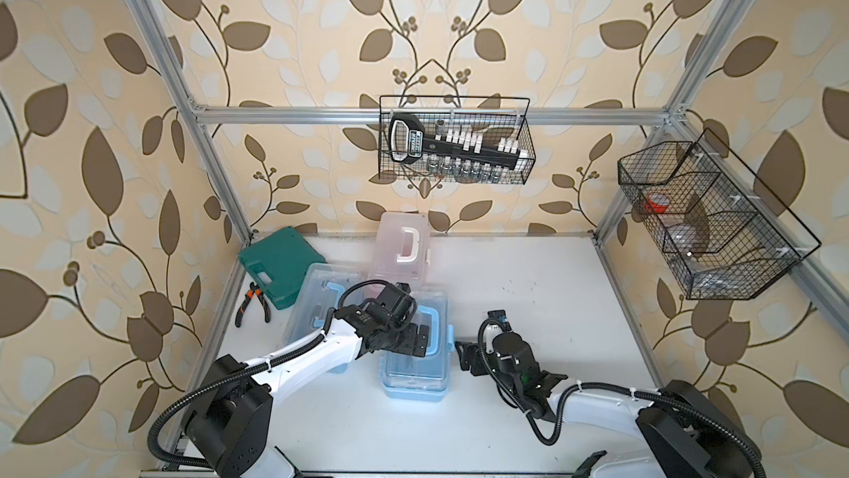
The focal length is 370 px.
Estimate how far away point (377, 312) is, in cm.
66.9
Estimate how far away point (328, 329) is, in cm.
56.3
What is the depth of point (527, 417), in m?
0.652
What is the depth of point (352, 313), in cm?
62.3
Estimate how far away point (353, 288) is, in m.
0.810
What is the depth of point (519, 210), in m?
1.182
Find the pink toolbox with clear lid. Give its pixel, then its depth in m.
(401, 250), 1.023 m
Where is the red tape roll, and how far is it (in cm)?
(656, 202), 82.0 cm
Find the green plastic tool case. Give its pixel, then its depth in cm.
(285, 256), 111.2 cm
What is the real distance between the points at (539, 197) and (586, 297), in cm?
33.0
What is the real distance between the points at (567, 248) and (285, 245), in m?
0.897
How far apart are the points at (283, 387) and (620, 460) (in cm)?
54.3
